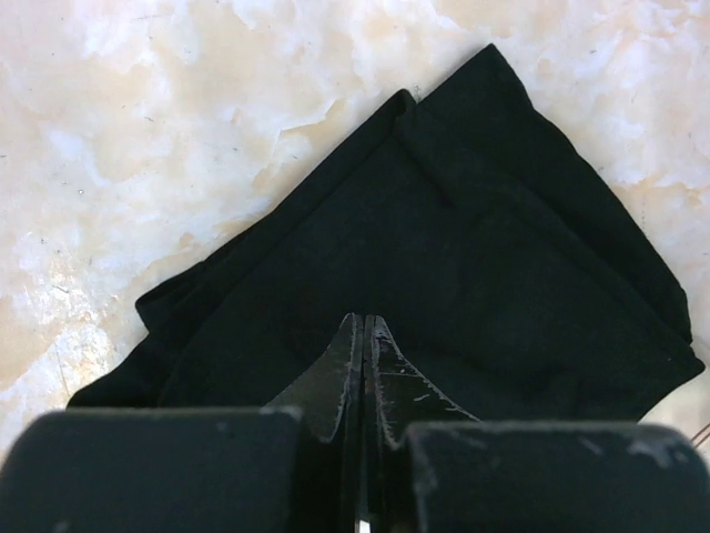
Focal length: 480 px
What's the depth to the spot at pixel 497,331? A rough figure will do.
21 cm or so.
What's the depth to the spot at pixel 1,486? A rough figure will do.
3 cm or so.
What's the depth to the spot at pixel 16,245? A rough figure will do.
18 cm or so.
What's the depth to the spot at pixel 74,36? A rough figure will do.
18 cm or so.
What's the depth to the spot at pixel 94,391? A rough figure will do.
19 cm or so.
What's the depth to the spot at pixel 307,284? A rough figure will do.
19 cm or so.
